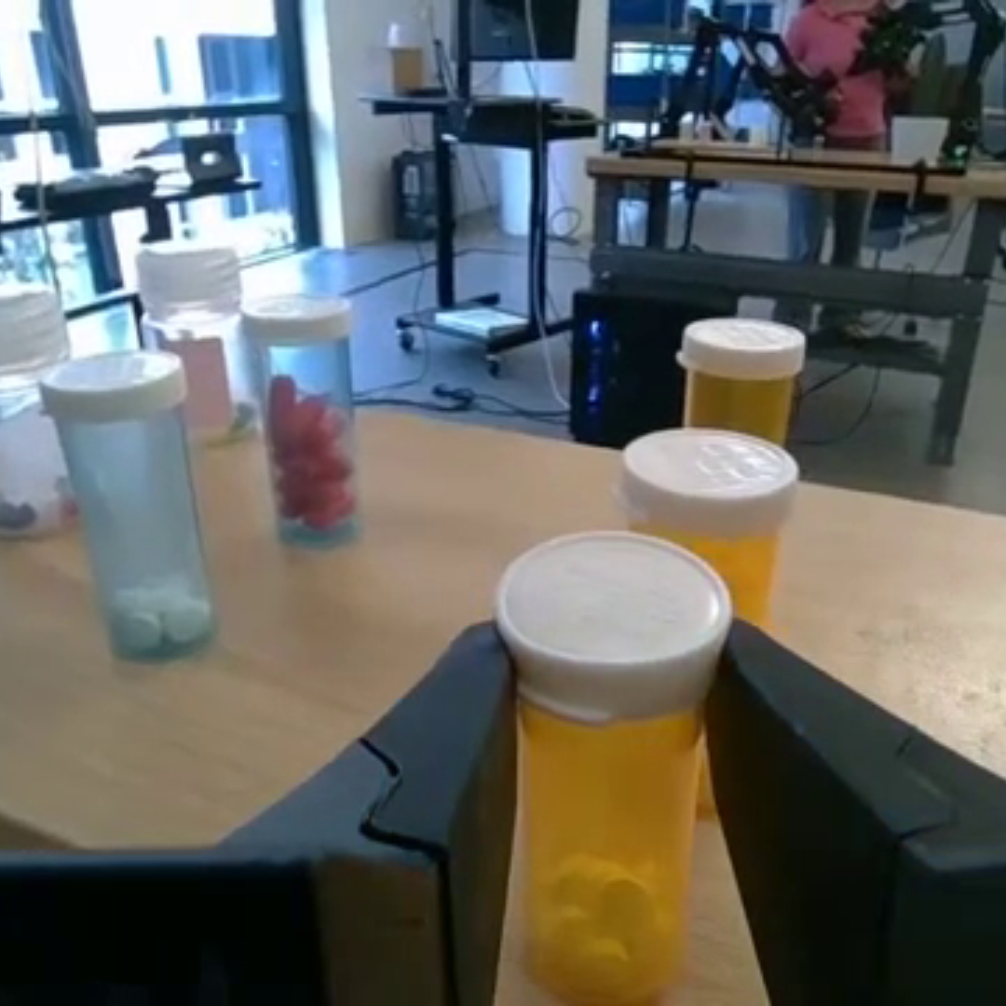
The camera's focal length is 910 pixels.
For the white cap at <610, 599>, the width is 25 mm.
The z-distance from the camera to the white cap at <610, 599> is 101 mm.
